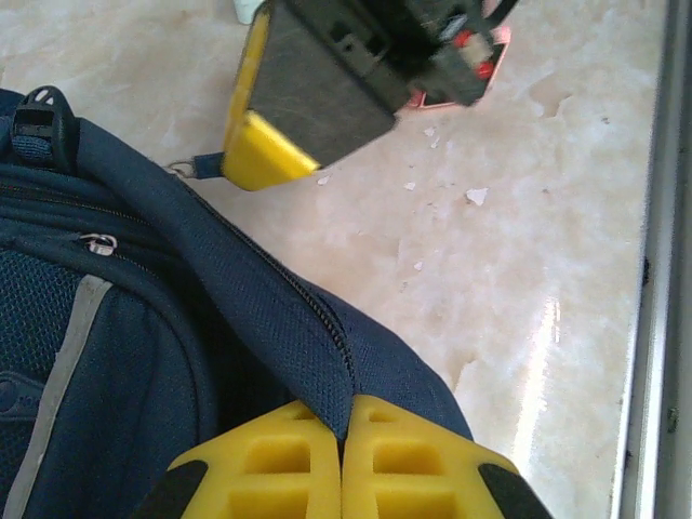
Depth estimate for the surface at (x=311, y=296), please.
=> Approximately 9.6 centimetres
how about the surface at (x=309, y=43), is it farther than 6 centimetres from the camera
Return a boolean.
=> True
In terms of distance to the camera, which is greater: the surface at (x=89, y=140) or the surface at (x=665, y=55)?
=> The surface at (x=665, y=55)
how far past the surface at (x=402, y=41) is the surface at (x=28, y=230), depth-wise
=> Approximately 3.1 centimetres
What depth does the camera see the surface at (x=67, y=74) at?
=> Approximately 30.4 centimetres
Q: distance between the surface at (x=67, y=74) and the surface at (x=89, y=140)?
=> Approximately 19.6 centimetres
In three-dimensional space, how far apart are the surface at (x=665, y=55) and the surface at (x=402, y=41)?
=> Approximately 30.5 centimetres
